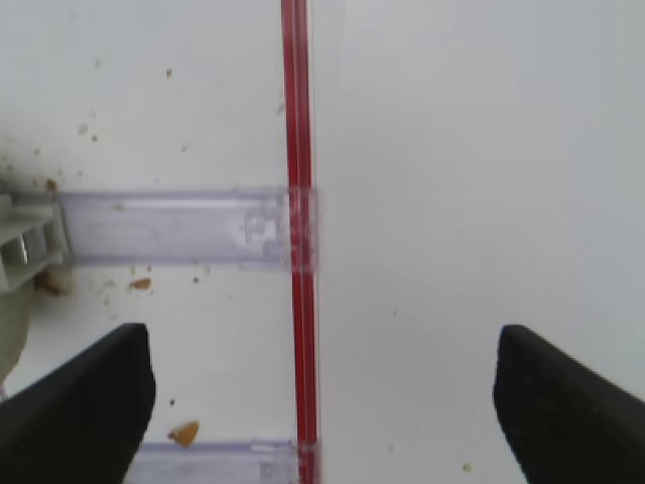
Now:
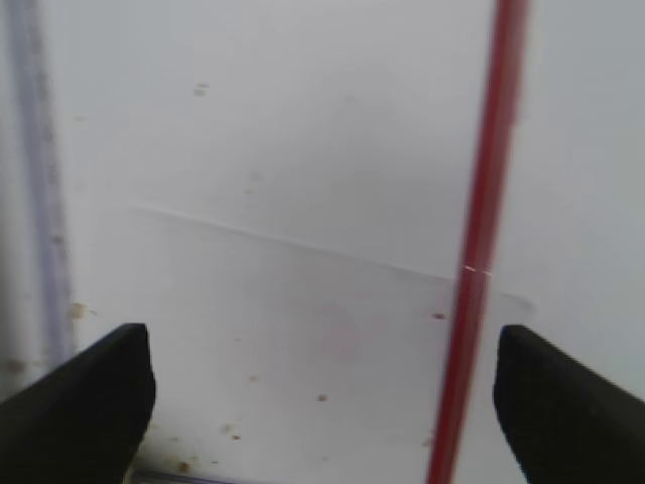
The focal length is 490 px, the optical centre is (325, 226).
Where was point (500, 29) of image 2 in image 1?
out of view
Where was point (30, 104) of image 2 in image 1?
out of view
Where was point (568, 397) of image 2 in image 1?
on the gripper
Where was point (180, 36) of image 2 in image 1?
out of view
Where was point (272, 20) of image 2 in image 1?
out of view
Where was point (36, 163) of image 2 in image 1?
out of view
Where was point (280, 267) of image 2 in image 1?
out of view
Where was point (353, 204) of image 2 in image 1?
out of view
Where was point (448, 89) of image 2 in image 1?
out of view
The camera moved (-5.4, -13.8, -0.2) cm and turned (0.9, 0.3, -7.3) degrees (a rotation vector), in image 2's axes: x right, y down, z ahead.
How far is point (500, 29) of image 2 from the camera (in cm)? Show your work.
Match in image 1: out of view, so can't triangulate
Depth by eye ~ 16.3 cm
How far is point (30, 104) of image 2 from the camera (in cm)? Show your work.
Match in image 1: out of view, so can't triangulate
Depth by eye ~ 18.1 cm
